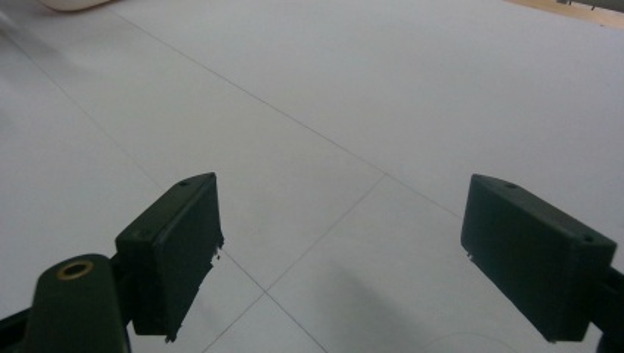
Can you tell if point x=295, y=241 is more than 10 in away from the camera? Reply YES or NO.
NO
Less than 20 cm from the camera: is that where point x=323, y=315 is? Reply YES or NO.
YES
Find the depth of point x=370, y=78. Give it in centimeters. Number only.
25.0
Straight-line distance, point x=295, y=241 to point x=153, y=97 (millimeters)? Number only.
162
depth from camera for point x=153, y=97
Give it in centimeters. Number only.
23.5
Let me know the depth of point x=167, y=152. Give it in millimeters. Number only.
197
